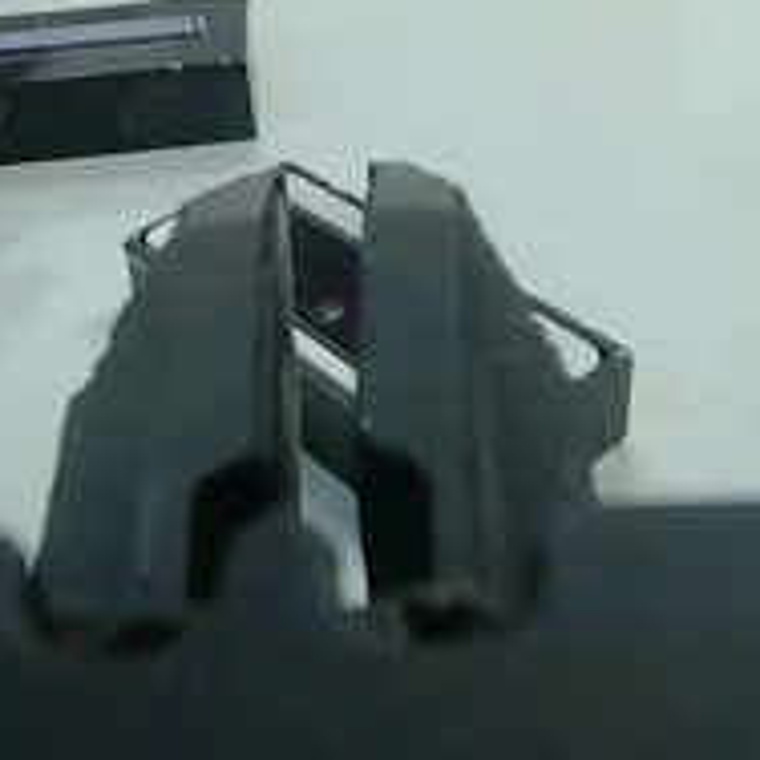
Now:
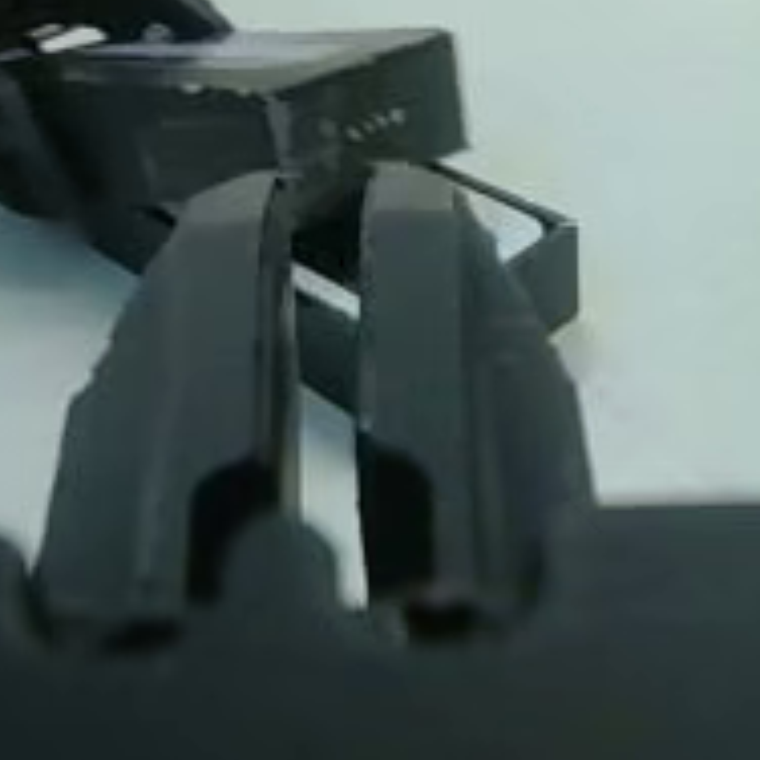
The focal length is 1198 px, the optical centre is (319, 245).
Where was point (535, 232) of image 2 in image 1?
[588, 358]
